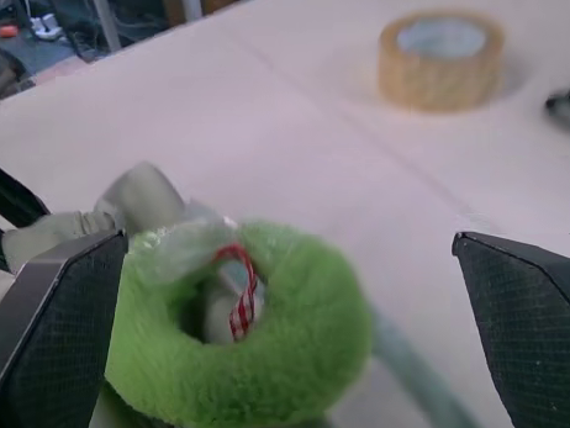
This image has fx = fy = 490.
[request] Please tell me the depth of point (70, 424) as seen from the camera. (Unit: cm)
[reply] around 6.9 centimetres
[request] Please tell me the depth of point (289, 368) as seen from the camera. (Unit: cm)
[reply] around 14.7 centimetres
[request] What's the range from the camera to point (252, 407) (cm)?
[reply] around 14.5 centimetres
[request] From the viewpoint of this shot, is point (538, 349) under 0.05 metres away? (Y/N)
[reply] N
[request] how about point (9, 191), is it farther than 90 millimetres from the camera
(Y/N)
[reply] Y
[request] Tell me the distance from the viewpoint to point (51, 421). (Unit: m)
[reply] around 0.064 metres
